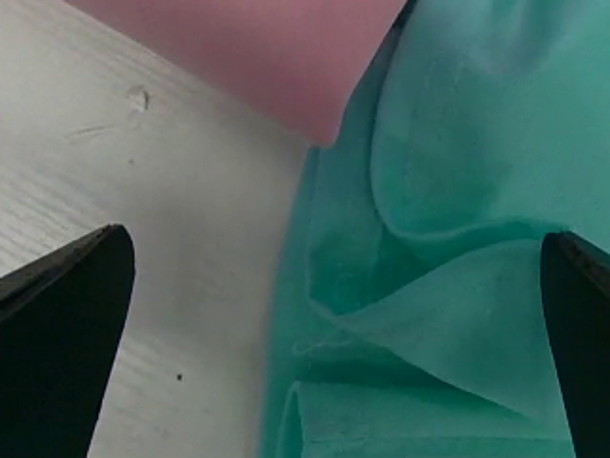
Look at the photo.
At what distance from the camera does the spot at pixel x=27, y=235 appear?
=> The spot at pixel x=27, y=235 sits about 18.3 cm away.
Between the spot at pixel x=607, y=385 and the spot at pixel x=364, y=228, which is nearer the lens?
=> Going with the spot at pixel x=607, y=385.
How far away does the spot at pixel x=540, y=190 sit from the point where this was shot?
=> Somewhere near 16.9 cm.
